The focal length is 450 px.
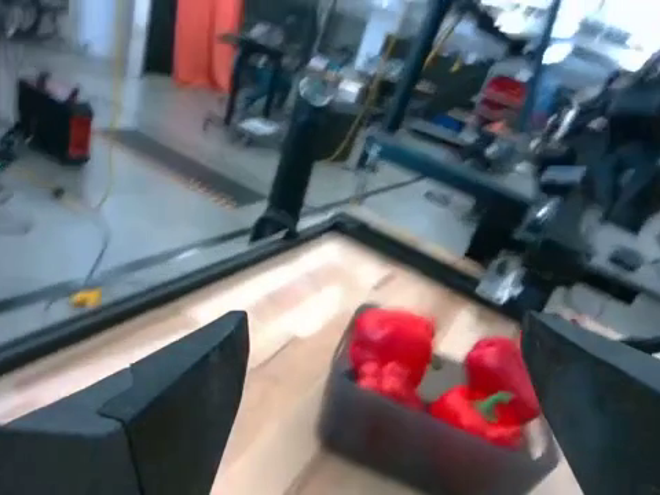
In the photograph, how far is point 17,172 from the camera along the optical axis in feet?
8.626

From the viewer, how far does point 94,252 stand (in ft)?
7.048

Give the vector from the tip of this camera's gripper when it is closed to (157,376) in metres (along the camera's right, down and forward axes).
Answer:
(-0.042, 0.000, -0.037)

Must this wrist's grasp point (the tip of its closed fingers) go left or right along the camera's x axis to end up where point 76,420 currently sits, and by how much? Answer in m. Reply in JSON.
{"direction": "left", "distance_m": 0.048}

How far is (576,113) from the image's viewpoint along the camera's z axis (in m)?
0.494

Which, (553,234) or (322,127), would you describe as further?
(322,127)

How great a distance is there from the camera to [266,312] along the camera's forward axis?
0.545 m

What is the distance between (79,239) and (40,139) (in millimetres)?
1157

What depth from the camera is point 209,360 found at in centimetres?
8.3

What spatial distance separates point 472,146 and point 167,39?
4.791 metres

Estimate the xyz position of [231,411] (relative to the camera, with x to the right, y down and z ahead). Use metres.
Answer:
(-0.021, 0.035, 0.095)

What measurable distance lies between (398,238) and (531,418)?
51.3 cm

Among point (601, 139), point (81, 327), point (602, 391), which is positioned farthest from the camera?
point (601, 139)

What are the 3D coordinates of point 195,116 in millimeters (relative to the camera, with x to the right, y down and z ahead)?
(-1407, -1380, 4745)

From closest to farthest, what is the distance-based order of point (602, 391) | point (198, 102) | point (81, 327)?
point (602, 391)
point (81, 327)
point (198, 102)

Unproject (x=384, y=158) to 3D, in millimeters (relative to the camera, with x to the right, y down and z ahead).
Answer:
(143, -232, 1164)

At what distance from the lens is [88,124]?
2.851 m

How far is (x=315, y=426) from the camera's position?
40.4 centimetres

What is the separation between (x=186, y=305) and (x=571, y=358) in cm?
47.7

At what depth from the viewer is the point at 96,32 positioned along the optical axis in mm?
4717

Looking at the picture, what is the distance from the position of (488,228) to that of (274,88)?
3.854m

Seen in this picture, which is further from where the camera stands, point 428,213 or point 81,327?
point 428,213

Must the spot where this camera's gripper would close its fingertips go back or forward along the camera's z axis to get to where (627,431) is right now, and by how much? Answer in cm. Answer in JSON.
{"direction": "back", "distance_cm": 3.9}

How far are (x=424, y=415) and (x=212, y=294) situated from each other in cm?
30.8

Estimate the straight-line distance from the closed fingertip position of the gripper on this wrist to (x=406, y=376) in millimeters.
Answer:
287

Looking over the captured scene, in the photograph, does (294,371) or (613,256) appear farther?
(613,256)

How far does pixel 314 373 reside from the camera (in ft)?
1.544
